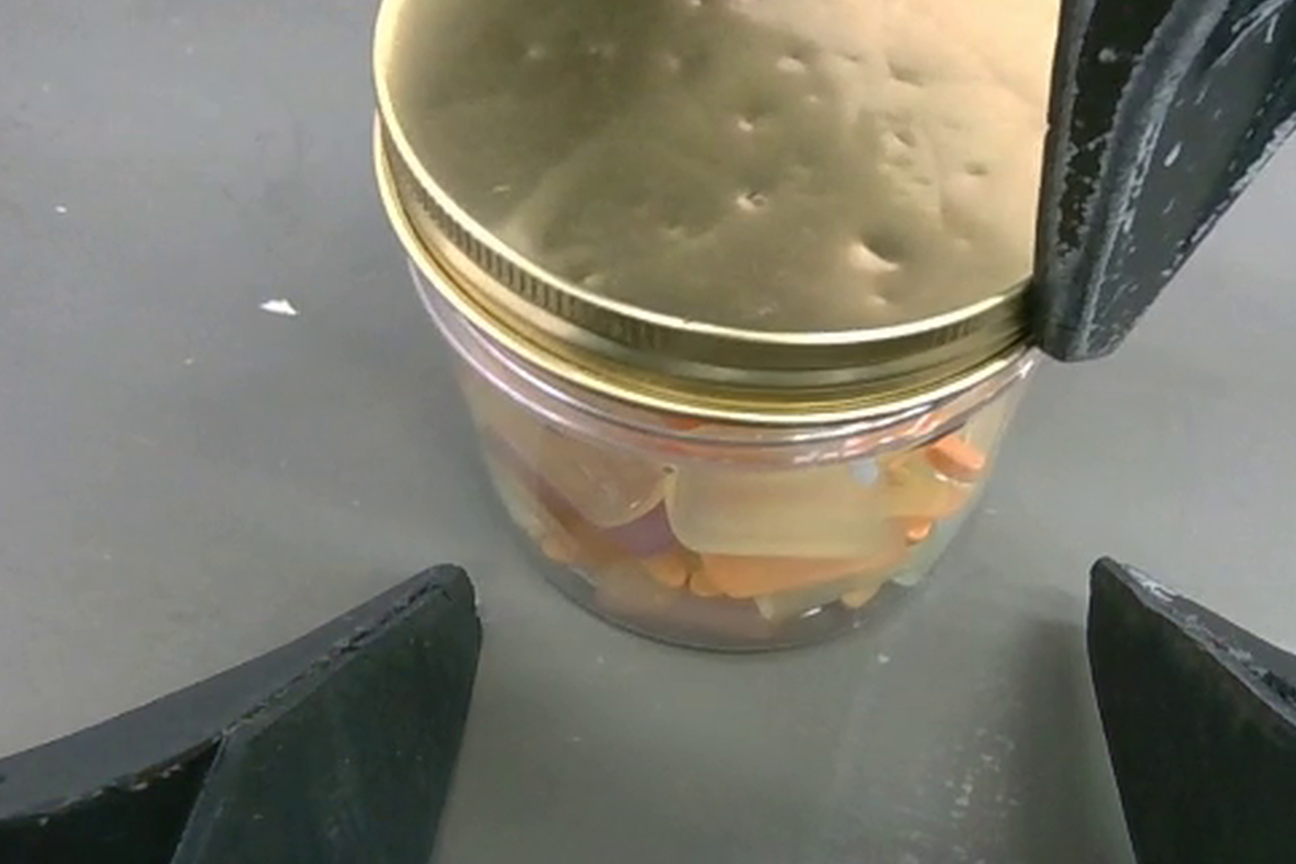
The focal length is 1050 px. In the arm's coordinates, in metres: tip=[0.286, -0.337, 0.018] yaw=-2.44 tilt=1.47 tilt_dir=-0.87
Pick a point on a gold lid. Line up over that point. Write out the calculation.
Gold lid: at (712, 81)
Where the gripper would land: (777, 592)
Offset right in the image ≈ -0.008 m
Offset up in the image ≈ 0.025 m
Image right, in the arm's axes = (cos(yaw), sin(yaw)) = (cos(-2.44), sin(-2.44)) = (-0.764, -0.645)
Image up, in the arm's axes = (-sin(yaw), cos(yaw)) = (0.645, -0.764)
Move = offset right × image right + offset up × image up = -0.008 × (-0.764, -0.645) + 0.025 × (0.645, -0.764) = (0.022, -0.014) m
Target = tip + move = (0.286, -0.337) + (0.022, -0.014) = (0.308, -0.351) m
Length of the move = √(0.022² + (-0.014)²) = 0.026 m
Lined up to begin with (within 0.02 m)? 0.026 ≥ 0.02, so no
